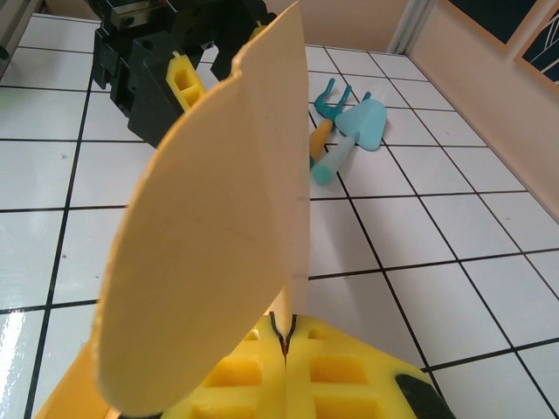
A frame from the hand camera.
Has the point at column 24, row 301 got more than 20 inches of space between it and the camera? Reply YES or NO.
NO.
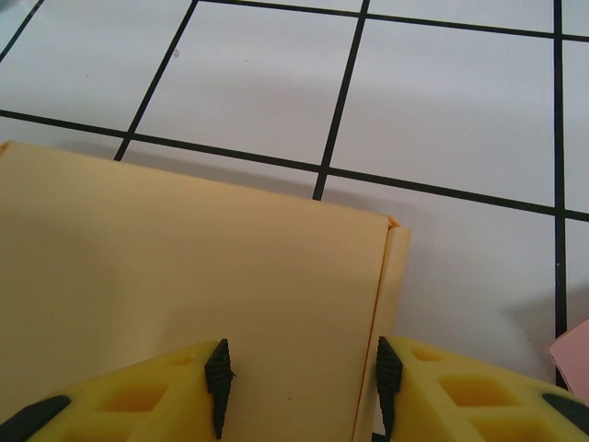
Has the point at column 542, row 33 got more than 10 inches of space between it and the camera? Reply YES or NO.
NO.
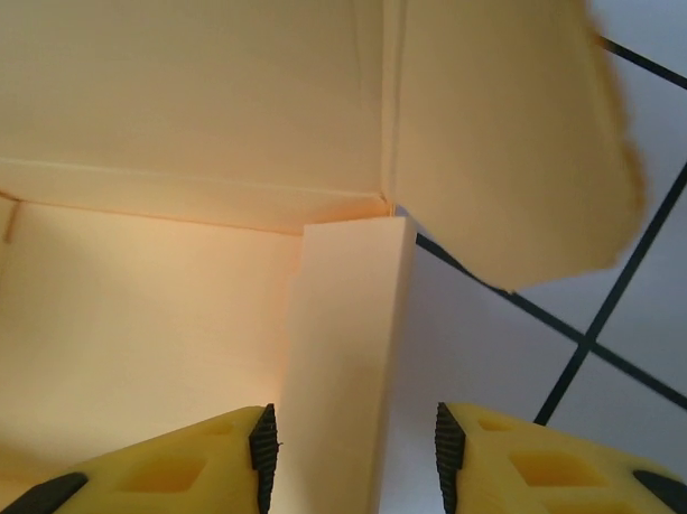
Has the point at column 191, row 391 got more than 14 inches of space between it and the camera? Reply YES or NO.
NO.
